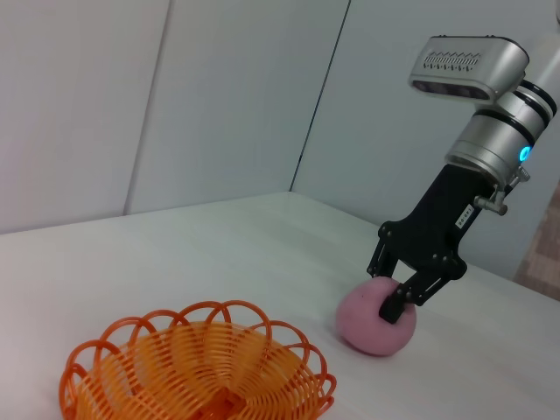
* **farther of pixel (444,290) and the peach near (368,326):** pixel (444,290)
* **farther of pixel (153,59) and pixel (117,356):** pixel (153,59)
* **farther of pixel (262,204) and pixel (325,316):** pixel (262,204)
